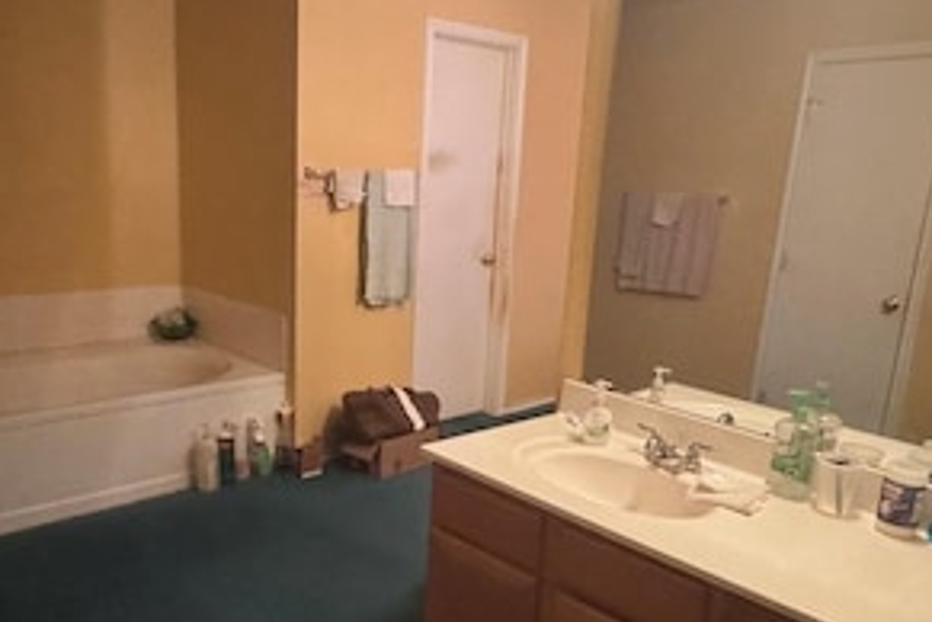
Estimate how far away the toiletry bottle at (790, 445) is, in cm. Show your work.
Endpoints: (801, 389), (788, 498)
Actual size ≈ 23.9 cm
Size in pixels = √((801 - 788)² + (498 - 389)²) = 110 px
Focal length ≈ 770 px
Depth = focal length · actual size / size in pixels = 770 · 23.9 / 110 = 167.3 cm
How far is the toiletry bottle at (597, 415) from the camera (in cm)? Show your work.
Endpoints: (597, 380), (597, 443)
Actual size ≈ 16.1 cm
Size in pixels = 443 - 380 = 63 px
Depth = focal length · actual size / size in pixels = 770 · 16.1 / 63 = 196.8 cm
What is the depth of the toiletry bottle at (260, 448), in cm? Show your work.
Endpoints: (256, 417), (263, 477)
Actual size ≈ 27.8 cm
Size in pixels = √((263 - 256)² + (477 - 417)²) = 60 px
Depth = focal length · actual size / size in pixels = 770 · 27.8 / 60 = 356.8 cm
